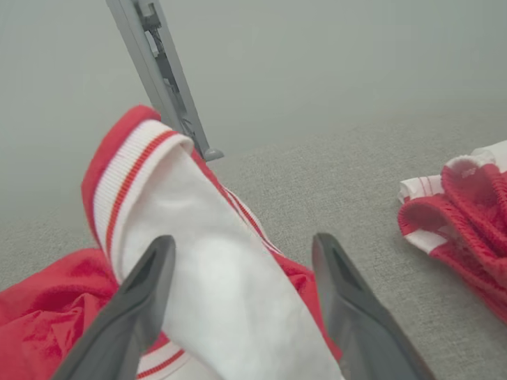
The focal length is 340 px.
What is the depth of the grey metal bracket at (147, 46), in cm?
56.4
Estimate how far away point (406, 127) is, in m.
0.34
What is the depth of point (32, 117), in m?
0.61
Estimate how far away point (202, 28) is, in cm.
56.3
